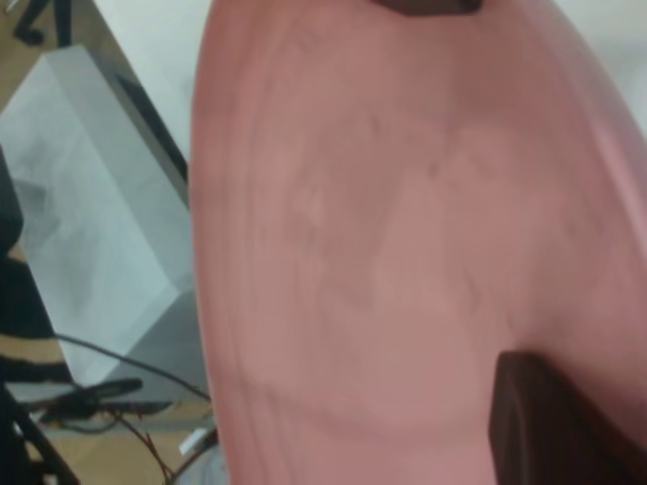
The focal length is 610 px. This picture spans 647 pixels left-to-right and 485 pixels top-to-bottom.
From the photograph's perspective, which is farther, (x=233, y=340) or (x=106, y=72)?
(x=106, y=72)

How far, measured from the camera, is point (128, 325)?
1.060 metres

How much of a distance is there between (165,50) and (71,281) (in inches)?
31.01

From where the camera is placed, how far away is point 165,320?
1.032m

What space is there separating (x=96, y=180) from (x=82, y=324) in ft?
0.914

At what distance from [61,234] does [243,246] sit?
43.16 inches

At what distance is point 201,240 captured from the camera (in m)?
0.252

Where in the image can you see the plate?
(384, 254)

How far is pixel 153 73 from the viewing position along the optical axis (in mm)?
508

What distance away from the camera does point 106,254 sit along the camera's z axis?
1130 mm

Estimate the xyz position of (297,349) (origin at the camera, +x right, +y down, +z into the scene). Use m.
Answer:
(-0.007, 0.038, 0.227)

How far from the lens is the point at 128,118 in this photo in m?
1.232

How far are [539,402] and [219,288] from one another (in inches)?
6.51

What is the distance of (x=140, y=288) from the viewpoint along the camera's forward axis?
106.1cm

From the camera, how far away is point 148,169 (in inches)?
45.21

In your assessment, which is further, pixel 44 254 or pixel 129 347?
pixel 44 254

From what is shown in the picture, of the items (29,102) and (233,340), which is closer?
(233,340)

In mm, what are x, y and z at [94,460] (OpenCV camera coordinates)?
(-581, 554, 1614)
